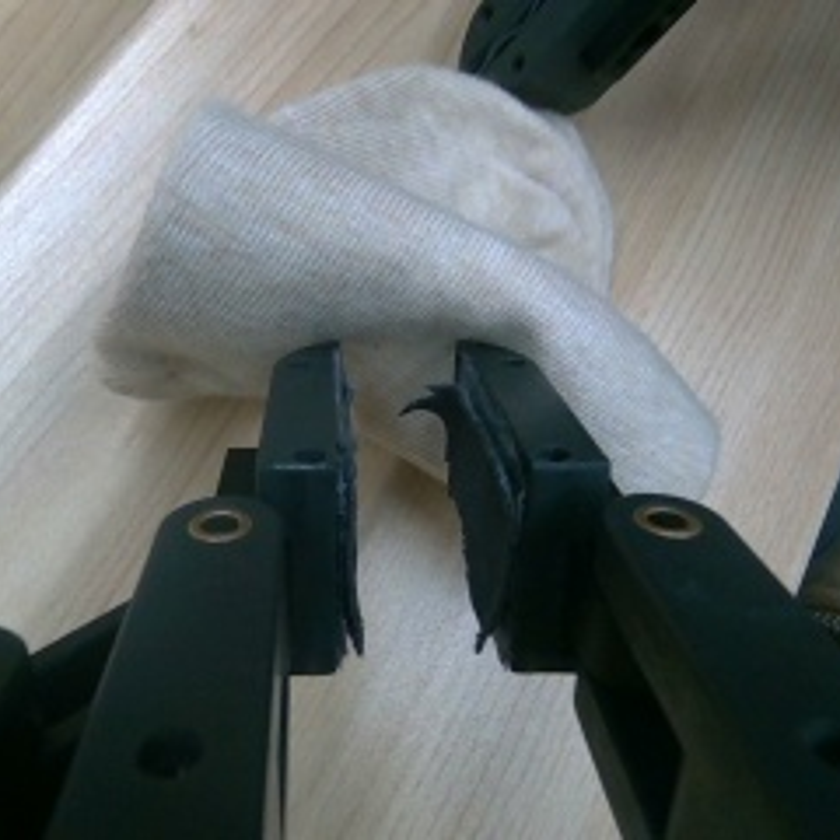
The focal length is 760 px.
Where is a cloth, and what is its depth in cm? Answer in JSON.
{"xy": [379, 218], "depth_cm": 8.5}
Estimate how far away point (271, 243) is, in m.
0.087
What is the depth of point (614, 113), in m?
0.165
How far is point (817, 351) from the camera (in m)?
0.160
